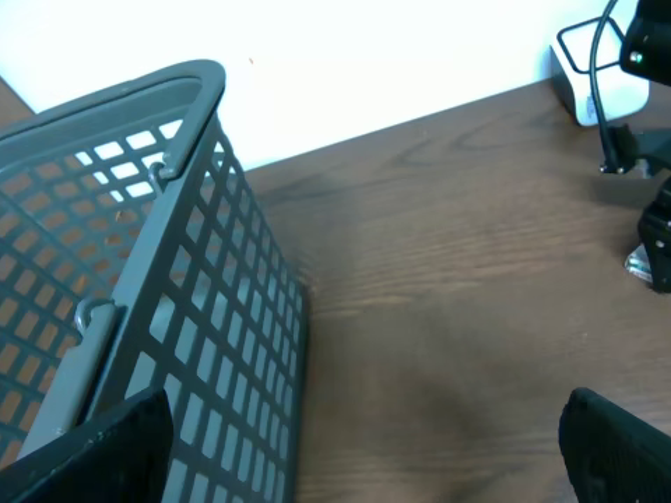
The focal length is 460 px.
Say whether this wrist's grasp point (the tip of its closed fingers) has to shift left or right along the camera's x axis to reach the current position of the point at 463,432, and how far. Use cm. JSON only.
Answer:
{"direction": "right", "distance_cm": 10.2}

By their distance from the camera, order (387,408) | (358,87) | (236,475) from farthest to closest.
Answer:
1. (358,87)
2. (387,408)
3. (236,475)

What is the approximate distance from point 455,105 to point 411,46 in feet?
0.38

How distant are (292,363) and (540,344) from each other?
0.23 m

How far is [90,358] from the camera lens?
183mm

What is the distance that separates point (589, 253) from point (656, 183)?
0.387 feet

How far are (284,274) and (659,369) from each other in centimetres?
33.3

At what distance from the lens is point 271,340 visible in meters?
0.38

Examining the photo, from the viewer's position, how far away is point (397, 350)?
45.0cm

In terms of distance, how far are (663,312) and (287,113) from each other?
1.851 feet

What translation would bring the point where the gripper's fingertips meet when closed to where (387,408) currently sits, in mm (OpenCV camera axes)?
(43, 110, 318)

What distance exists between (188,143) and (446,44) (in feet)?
1.58

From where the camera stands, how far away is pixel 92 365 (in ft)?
0.59

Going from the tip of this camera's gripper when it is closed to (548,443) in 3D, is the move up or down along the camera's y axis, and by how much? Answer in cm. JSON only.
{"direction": "down", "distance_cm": 11.8}

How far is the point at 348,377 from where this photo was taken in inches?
17.69

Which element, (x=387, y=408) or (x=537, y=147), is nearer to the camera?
(x=387, y=408)

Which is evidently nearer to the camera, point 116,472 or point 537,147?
point 116,472

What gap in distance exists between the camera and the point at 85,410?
0.18m

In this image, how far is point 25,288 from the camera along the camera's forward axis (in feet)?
1.46

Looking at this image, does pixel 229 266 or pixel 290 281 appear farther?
pixel 290 281

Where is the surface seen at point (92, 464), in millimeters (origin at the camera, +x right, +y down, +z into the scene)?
(-37, 33, 72)

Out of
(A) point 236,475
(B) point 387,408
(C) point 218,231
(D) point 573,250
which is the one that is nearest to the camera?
(A) point 236,475

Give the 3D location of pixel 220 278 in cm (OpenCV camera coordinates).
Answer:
(-7.6, 1.8, 30.9)

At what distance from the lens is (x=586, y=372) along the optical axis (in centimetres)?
36.7

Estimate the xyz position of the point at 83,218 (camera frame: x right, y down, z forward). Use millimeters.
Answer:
(-249, -33, 466)

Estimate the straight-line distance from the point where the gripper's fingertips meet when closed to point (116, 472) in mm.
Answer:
46

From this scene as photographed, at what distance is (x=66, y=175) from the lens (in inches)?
17.17
